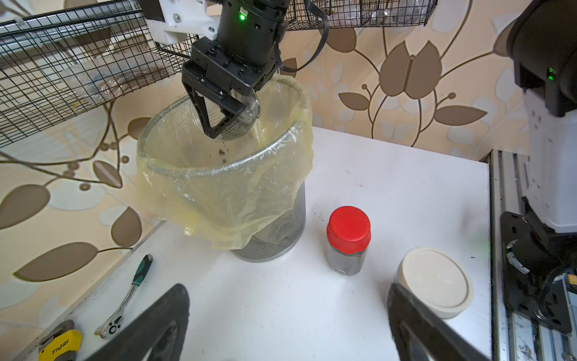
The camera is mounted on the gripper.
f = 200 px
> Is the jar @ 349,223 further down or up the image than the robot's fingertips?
The jar @ 349,223 is further up in the image.
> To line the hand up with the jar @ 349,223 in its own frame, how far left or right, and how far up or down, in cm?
It's 9.8 cm to the right and 11.5 cm down in the gripper's frame.
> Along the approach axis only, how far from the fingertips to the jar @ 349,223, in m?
0.196 m.
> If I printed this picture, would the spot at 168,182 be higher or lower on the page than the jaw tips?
In the picture, the spot at 168,182 appears higher than the jaw tips.
